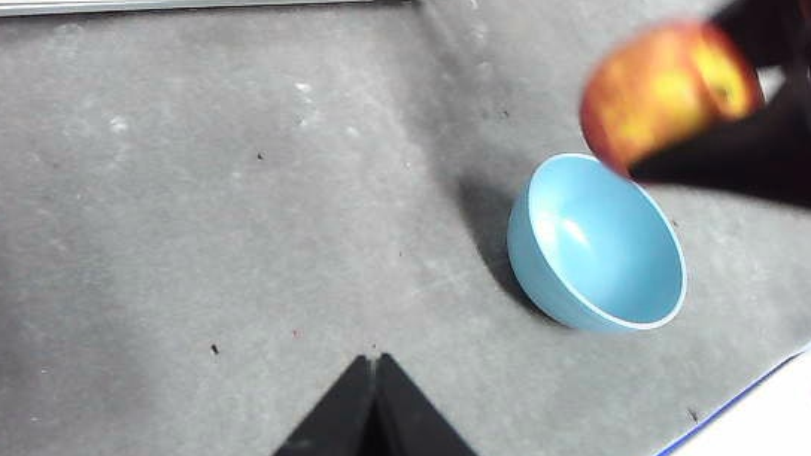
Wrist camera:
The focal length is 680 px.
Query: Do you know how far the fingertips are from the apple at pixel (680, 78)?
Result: Roughly 22.0 cm.
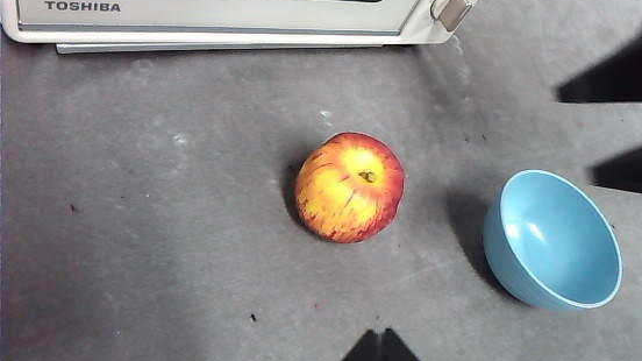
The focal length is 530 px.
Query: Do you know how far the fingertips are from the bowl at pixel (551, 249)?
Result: Roughly 39.1 cm.
